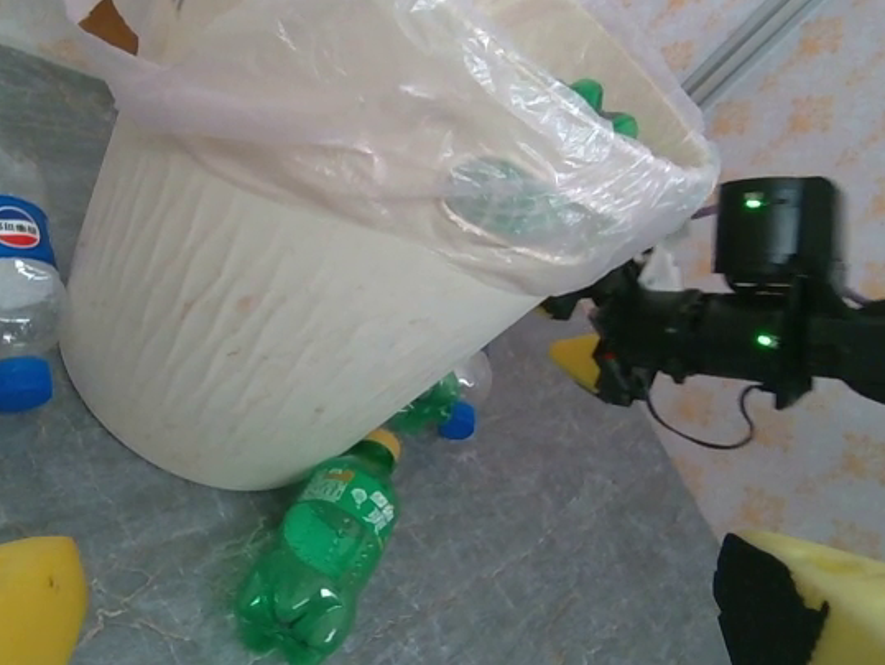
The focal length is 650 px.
Would at least one of these be false in the camera view: 'the blue cap at (17, 382) is right of the gripper', 'the gripper is left of the blue cap at (17, 382)'?

Yes

To keep the blue cap at (17, 382) from colliding with the green bottle at (298, 598), which sideways direction in the image should it not be moved, right or left?

Right

If you had to point to where the green bottle at (298, 598) isn't, would you point right or left of centre?

Right

